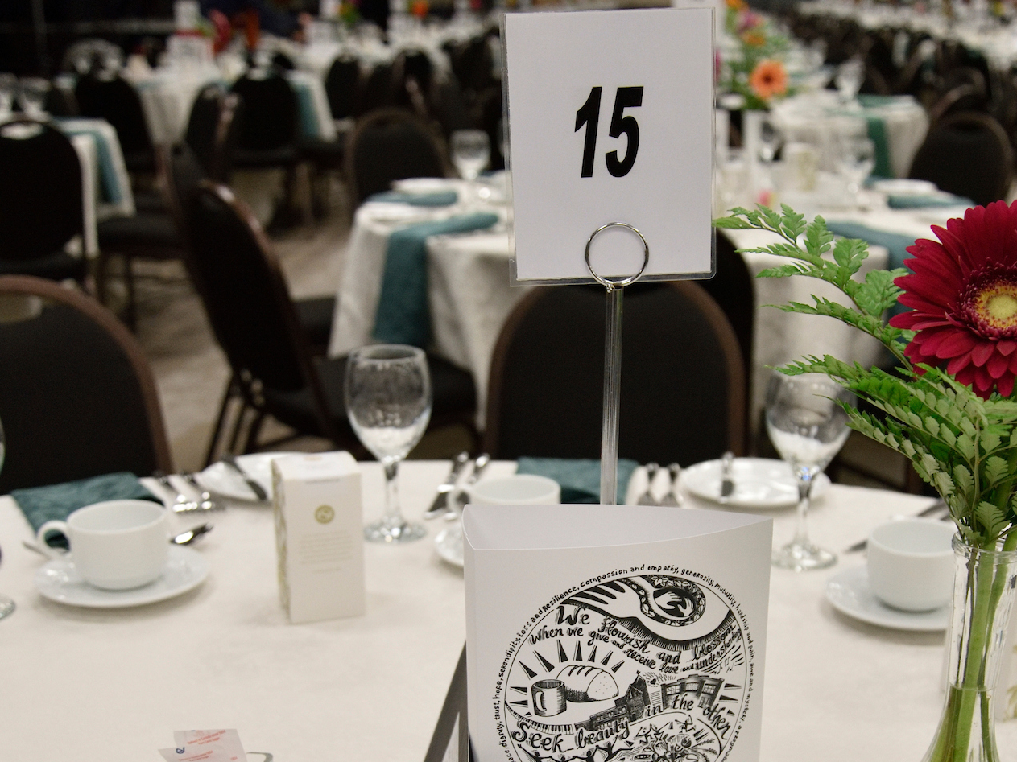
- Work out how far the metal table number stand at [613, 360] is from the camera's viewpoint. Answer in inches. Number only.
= 39.4
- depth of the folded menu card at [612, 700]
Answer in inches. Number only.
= 35.0
